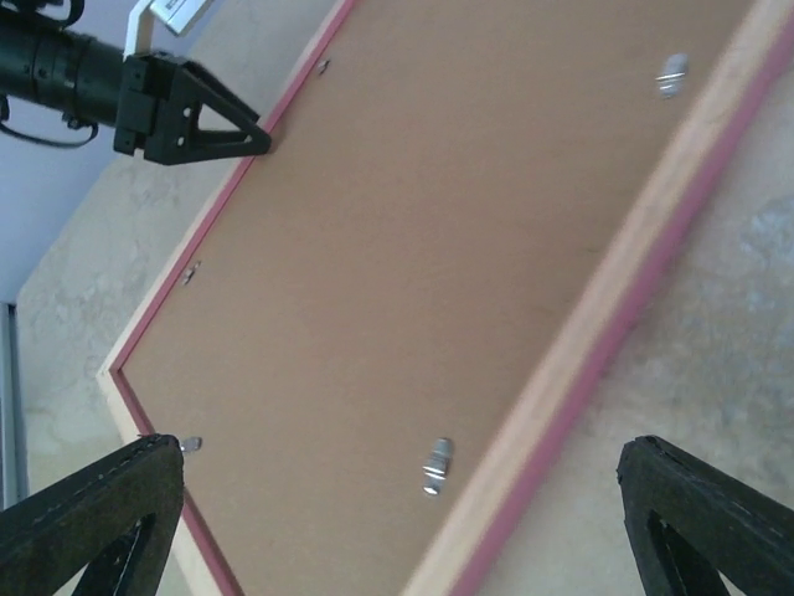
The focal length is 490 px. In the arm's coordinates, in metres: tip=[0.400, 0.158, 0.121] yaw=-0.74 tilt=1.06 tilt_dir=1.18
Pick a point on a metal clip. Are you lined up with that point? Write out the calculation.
Metal clip: pixel (676, 67)
Going straight down, the gripper lands at: (559, 510)
Offset right in the picture ≈ 0.084 m
Offset up in the picture ≈ 0.180 m
Picture right, in the arm's axes = (cos(yaw), sin(yaw)) = (cos(-0.74), sin(-0.74)) = (0.738, -0.674)
Picture up, in the arm's axes = (-sin(yaw), cos(yaw)) = (0.674, 0.738)
Move = offset right × picture right + offset up × picture up = 0.084 × (0.738, -0.674) + 0.180 × (0.674, 0.738) = (0.183, 0.076) m
Goal = tip + move = (0.400, 0.158) + (0.183, 0.076) = (0.583, 0.234) m
Length of the move = √(0.183² + 0.076²) = 0.198 m
Lined up (within 0.02 m)? 0.198 ≥ 0.02, so no
